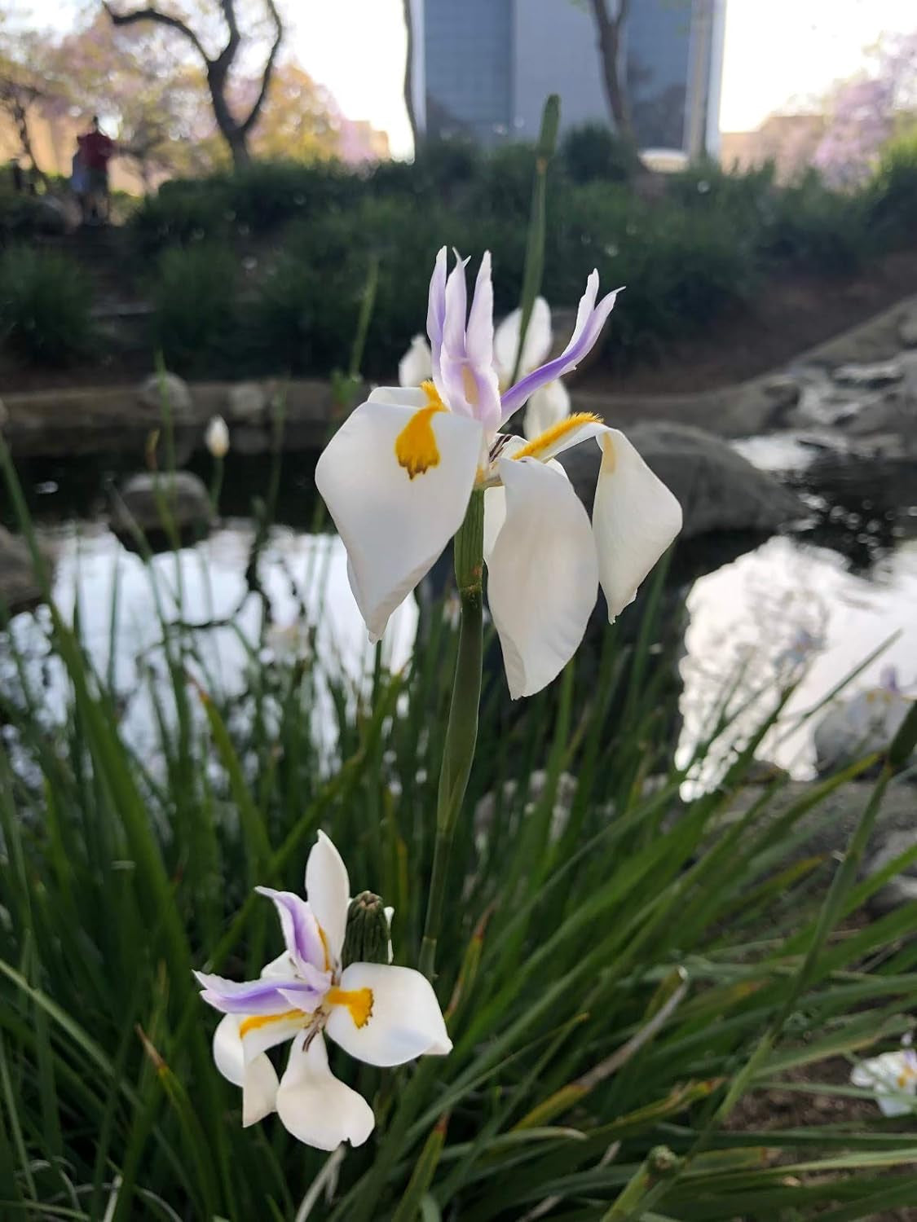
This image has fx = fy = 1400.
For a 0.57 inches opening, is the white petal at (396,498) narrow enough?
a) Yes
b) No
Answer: b
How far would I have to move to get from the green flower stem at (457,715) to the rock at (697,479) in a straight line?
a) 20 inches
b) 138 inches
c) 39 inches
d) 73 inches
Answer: d
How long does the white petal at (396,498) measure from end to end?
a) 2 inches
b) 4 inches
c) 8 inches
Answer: a
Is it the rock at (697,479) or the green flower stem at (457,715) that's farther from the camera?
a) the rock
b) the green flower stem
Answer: a
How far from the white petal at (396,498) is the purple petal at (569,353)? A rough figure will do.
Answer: 3 inches.
